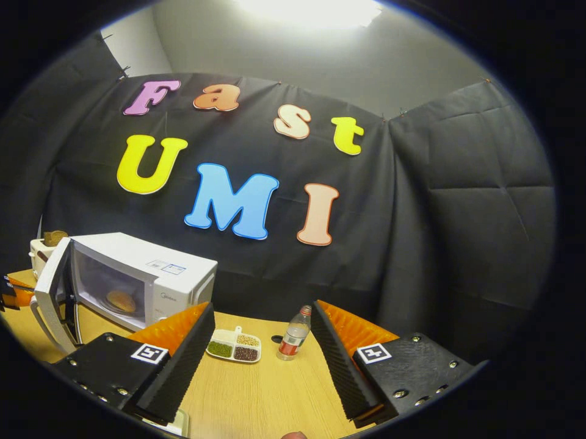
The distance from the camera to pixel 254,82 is 833 millimetres.
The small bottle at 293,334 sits 450 millimetres from the camera.
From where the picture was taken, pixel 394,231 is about 784 millimetres away.
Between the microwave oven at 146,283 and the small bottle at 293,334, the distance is 402 millimetres.
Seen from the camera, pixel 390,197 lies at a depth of 875 millimetres.
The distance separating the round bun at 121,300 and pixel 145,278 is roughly 188 millimetres.
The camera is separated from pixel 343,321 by 112 millimetres.
